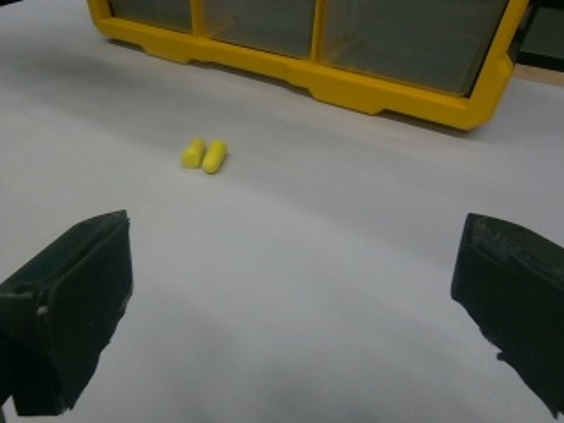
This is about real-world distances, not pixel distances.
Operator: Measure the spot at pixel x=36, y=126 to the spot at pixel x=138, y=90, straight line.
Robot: about 88 mm
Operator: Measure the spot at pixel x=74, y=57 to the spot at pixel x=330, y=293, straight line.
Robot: about 365 mm
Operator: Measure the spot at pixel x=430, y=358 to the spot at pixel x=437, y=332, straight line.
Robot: about 14 mm
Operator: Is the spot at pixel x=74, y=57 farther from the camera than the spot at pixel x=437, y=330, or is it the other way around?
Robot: the spot at pixel x=74, y=57
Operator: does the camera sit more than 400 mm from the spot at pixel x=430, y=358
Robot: nope
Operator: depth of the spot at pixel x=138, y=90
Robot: about 326 mm
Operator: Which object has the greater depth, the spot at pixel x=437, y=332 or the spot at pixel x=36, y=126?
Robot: the spot at pixel x=36, y=126
